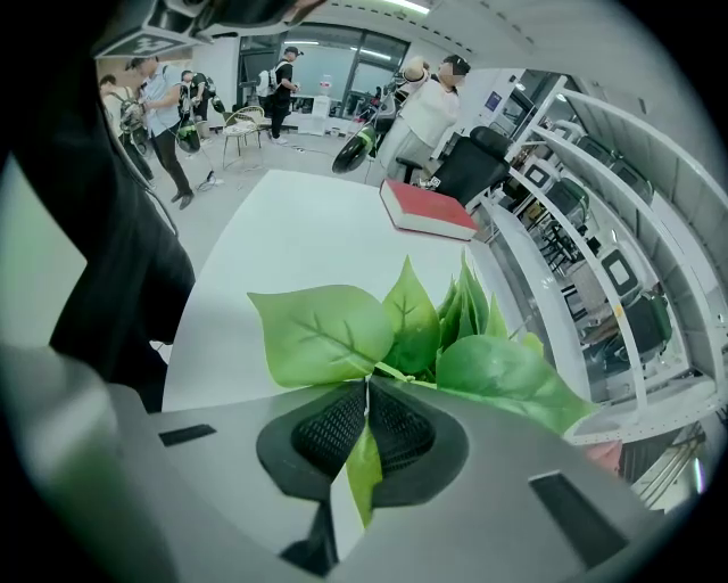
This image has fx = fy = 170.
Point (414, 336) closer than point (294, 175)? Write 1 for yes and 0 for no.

1

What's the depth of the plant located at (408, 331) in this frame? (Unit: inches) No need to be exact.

5

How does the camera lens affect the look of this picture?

It is a wide fisheye view, with curved lines and dark, rounded corners.

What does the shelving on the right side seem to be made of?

White painted metal

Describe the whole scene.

A gripper is holding a green leafy plant over a white table that also has a thick red book on it. Behind the table is a bright room with several people standing or walking around, some wearing backpacks. There are chairs in the room and white shelving along the right side.

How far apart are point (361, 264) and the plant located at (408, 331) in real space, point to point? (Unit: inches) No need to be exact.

8

